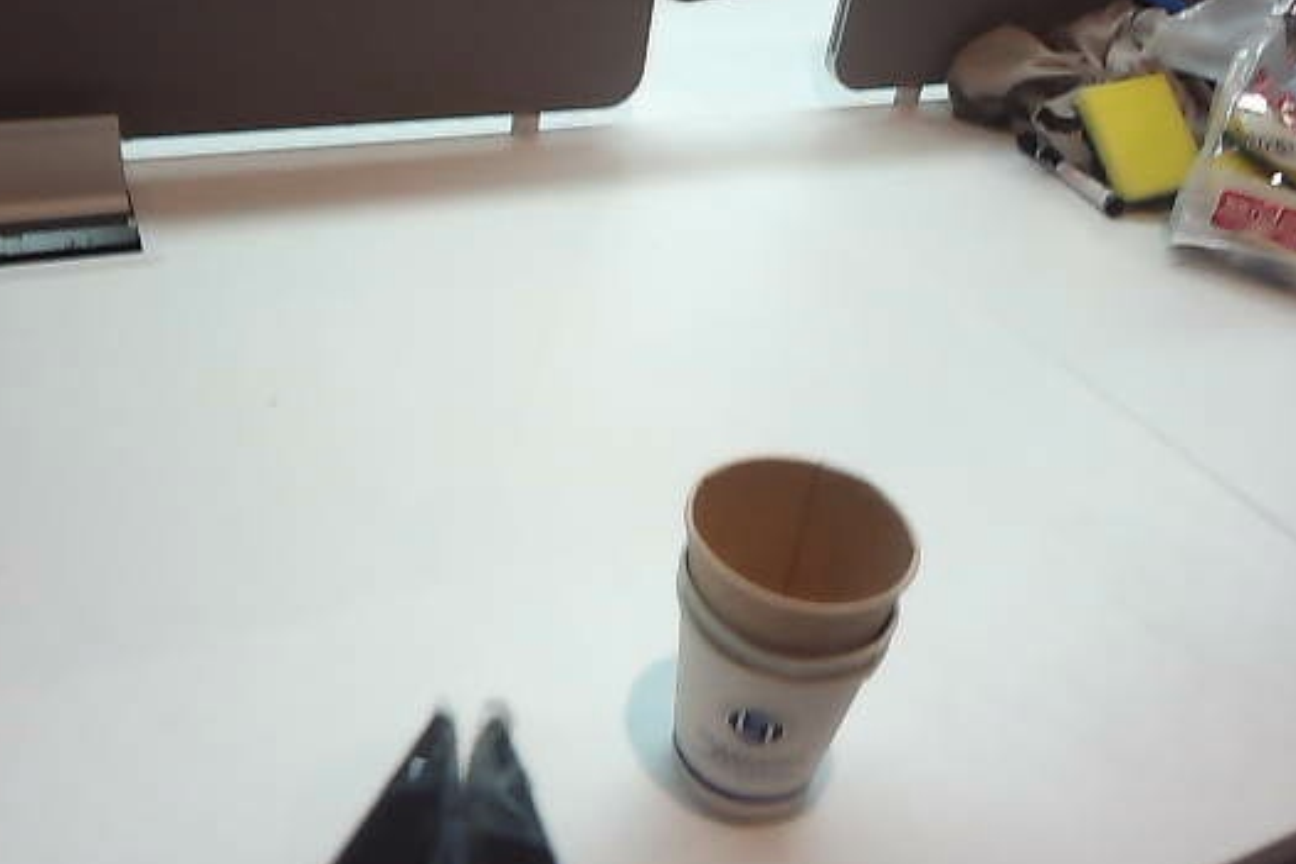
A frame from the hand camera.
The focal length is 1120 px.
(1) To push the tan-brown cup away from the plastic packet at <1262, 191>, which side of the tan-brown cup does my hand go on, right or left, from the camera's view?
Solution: right
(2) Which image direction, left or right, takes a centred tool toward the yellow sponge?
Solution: right
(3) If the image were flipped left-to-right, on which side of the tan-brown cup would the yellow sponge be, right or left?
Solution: left
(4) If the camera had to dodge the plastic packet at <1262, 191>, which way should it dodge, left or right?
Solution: left
